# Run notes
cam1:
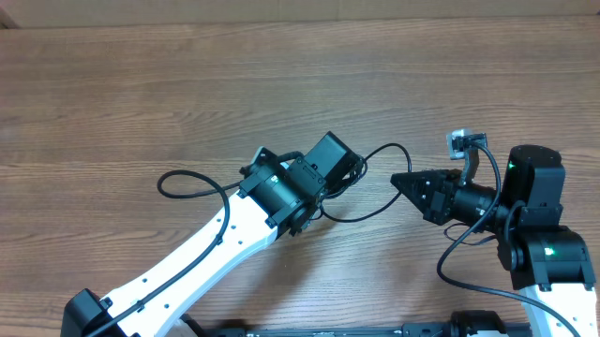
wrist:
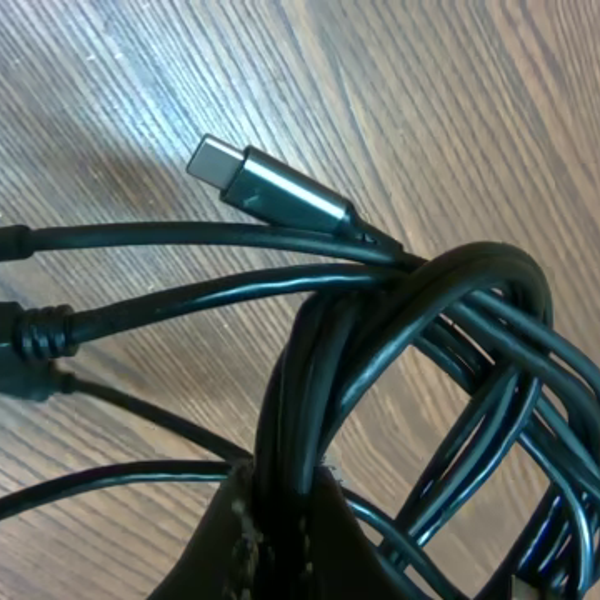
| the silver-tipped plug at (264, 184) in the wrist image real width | 0.01 m |
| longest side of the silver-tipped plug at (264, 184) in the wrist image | 0.03 m |
